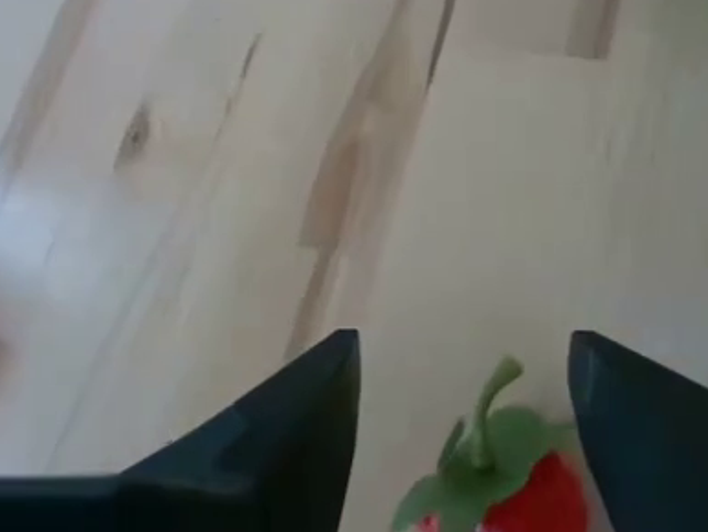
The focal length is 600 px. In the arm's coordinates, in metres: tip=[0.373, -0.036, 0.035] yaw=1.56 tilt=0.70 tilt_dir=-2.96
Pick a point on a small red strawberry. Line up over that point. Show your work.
Small red strawberry: pixel (503, 507)
Where the gripper would land: (477, 375)
Error right in the image ≈ 0.005 m
Error up in the image ≈ -0.027 m
Image right, in the arm's axes = (cos(yaw), sin(yaw)) = (cos(1.56), sin(1.56)) = (0.011, 1.000)
Image up, in the arm's axes = (-sin(yaw), cos(yaw)) = (-1.000, 0.011)
Move = error right × image right + error up × image up = 0.005 × (0.011, 1.000) + (-0.027) × (-1.000, 0.011) = (0.027, 0.005) m
New position = tip + move = (0.373, -0.036) + (0.027, 0.005) = (0.400, -0.031) m
Distance to move = √(0.027² + 0.005²) = 0.027 m
Lined up to begin with (within 0.02 m)? 0.027 ≥ 0.02, so no
